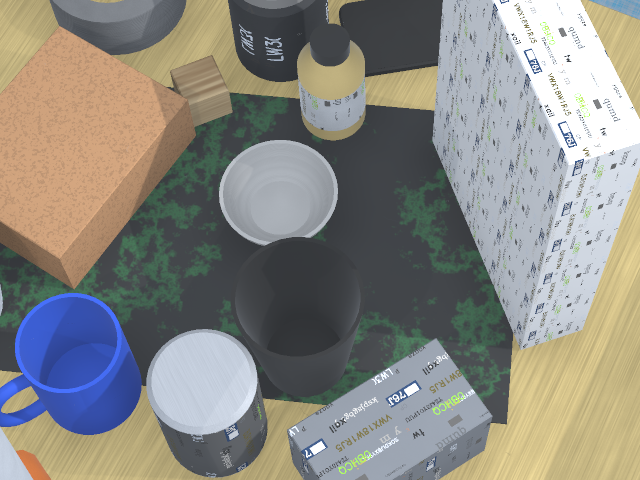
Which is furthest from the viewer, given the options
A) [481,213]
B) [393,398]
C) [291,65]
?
[291,65]

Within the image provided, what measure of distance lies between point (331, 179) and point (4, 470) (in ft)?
1.486

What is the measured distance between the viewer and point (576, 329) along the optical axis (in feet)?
3.475

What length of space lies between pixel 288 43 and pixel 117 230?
197 millimetres

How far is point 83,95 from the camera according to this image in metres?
1.100

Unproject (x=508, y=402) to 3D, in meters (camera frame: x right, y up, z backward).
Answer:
(0.138, -0.119, -1.045)

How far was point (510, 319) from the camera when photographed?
41.77 inches

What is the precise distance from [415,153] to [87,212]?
0.265 m

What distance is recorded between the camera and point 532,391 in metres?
1.048

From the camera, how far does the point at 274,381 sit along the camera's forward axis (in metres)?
1.035

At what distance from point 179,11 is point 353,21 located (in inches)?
5.73

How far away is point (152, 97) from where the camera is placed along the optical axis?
3.600 feet

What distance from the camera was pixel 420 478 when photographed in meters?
0.984

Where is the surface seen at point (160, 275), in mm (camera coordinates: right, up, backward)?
(-123, -27, -1096)

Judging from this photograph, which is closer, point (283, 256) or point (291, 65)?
point (283, 256)

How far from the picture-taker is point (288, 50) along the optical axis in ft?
3.676

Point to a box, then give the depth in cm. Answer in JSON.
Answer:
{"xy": [395, 424], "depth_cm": 95.6}

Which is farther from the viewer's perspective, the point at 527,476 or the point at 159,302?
the point at 159,302
